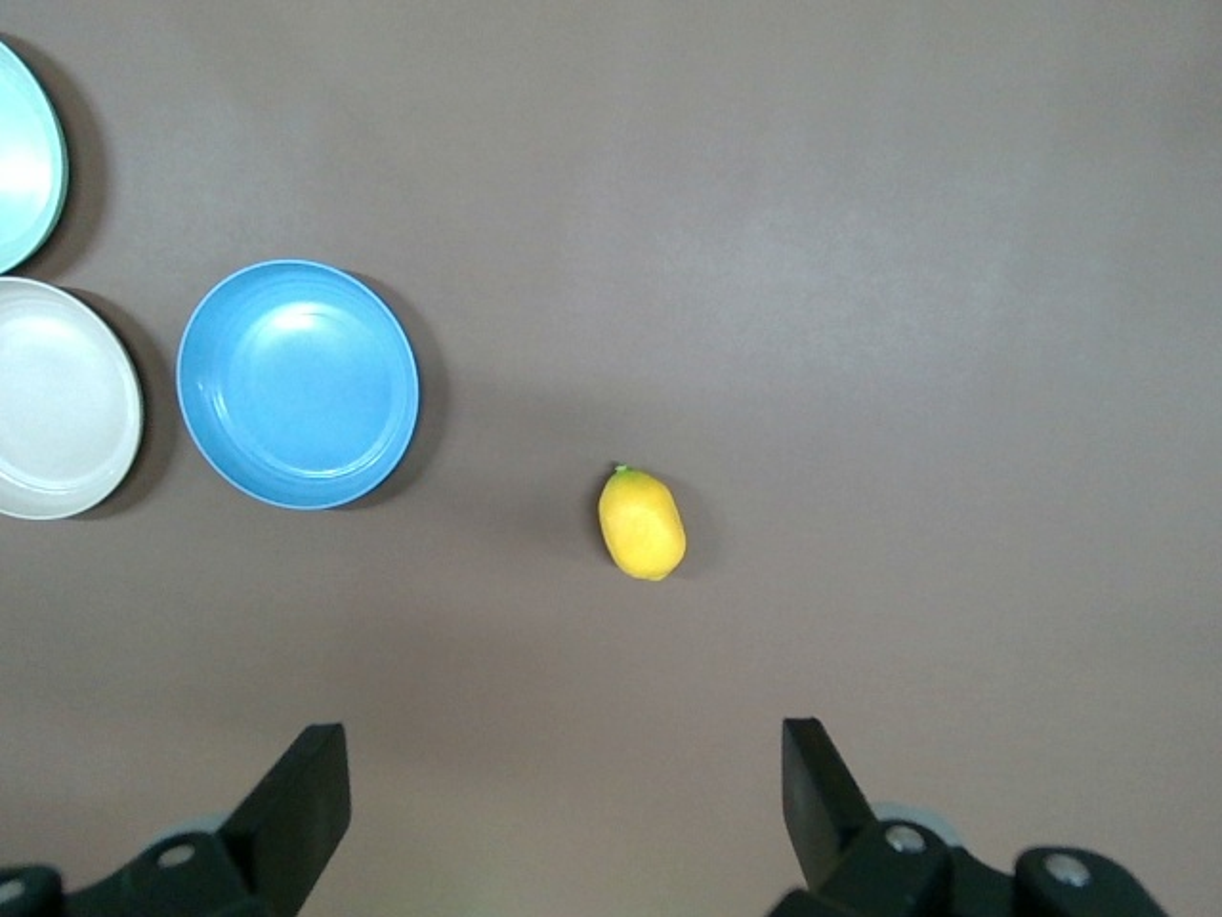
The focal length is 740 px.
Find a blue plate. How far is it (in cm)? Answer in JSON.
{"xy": [298, 383], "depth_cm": 59.8}
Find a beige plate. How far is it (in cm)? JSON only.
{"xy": [58, 400], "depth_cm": 61.3}
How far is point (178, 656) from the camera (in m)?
0.66
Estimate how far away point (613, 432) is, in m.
0.60
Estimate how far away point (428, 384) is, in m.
0.60
